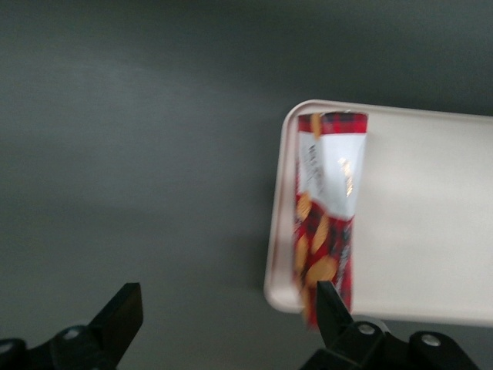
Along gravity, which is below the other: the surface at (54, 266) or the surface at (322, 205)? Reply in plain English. The surface at (54, 266) is lower.
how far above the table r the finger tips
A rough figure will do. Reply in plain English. The tips are 22 cm up.
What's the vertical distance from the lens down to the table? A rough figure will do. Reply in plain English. The camera is at 37 cm.
